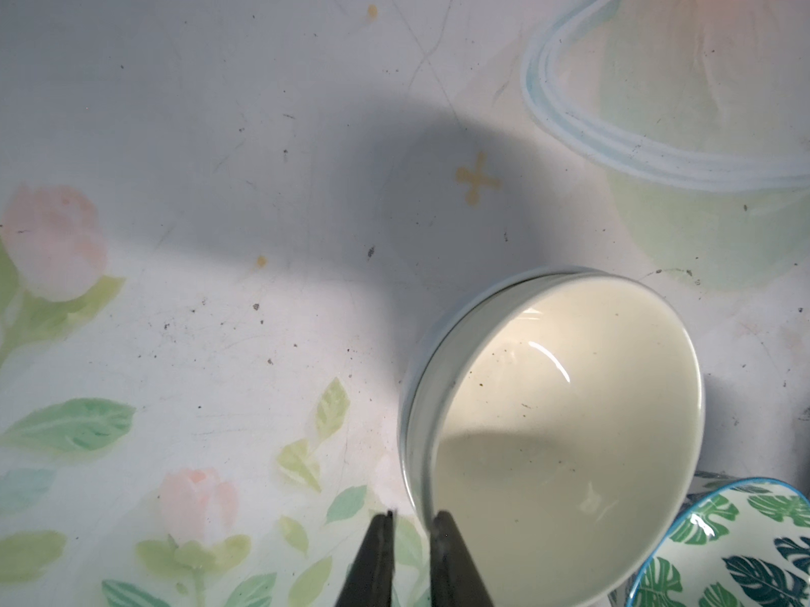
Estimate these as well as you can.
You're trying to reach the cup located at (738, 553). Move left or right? Right.
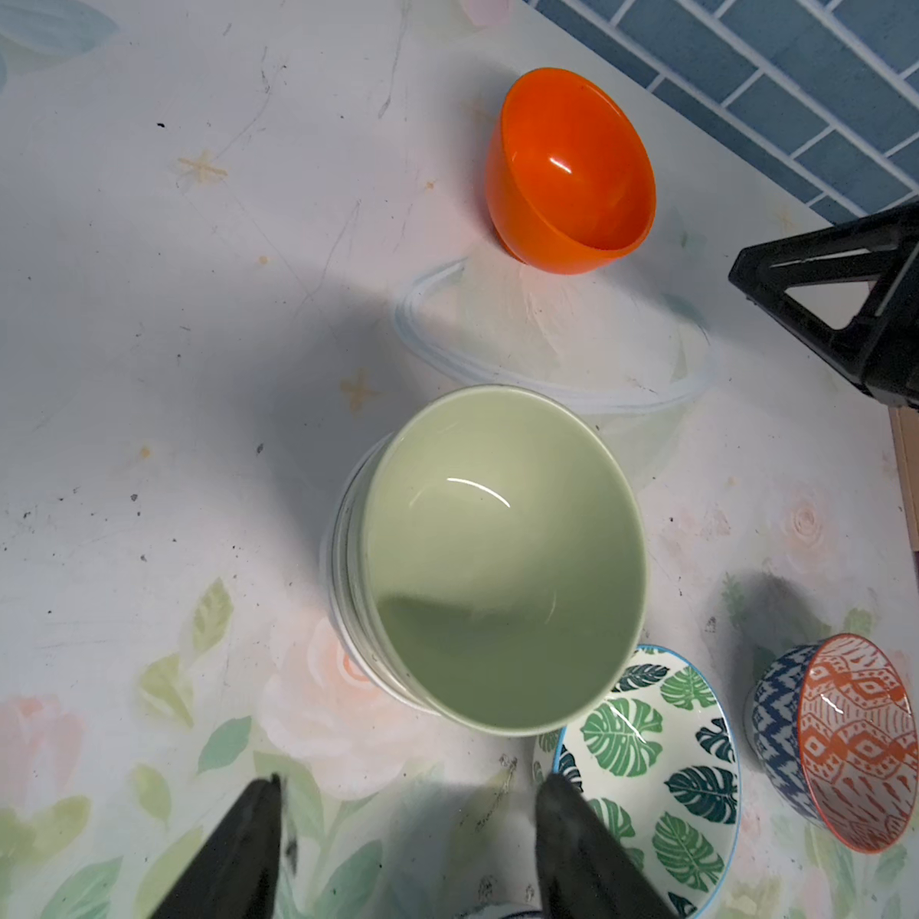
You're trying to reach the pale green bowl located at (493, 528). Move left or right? Right.
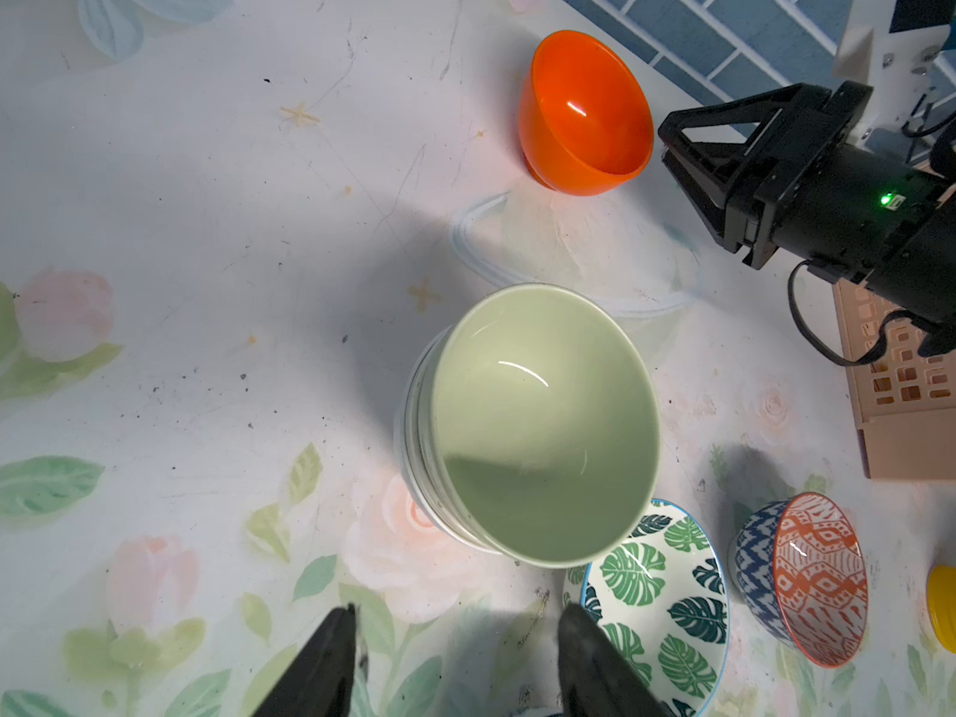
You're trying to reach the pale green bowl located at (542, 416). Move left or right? Right.
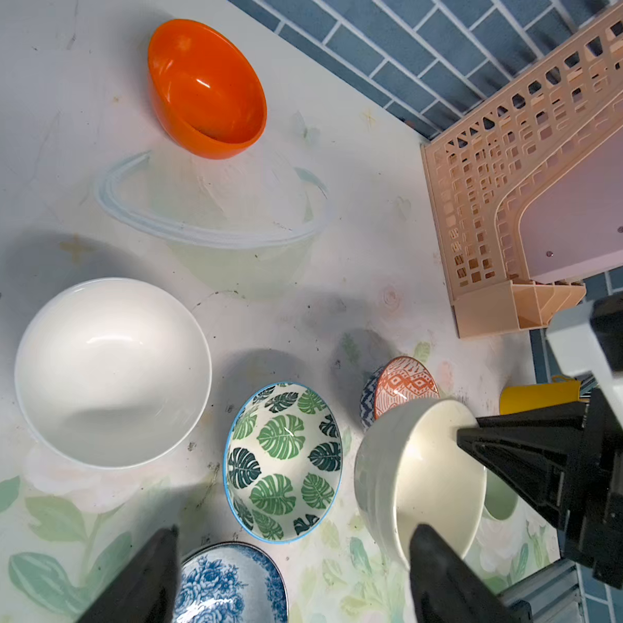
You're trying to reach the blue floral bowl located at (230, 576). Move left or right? Left.
